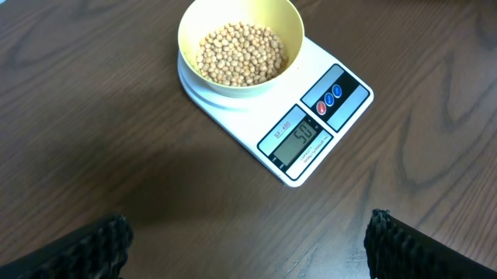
**Question:** How far should you strafe to line up with the scale at (289, 123)?
A) right by 4.2 cm
B) left by 4.2 cm
**Answer:** A

**Question:** The bowl at (210, 14) is on the left or the right of the end effector?
A) right
B) left
**Answer:** B

**Question:** How far away along the pointing direction is the scale at (289, 123) from the gripper fingertips?
A) 35.5 cm
B) 18.1 cm
**Answer:** B

**Question:** How far forward must the end effector still travel before its fingertips come level with the bowl at (210, 14)?
A) 22.5 cm
B) 13.1 cm
**Answer:** A

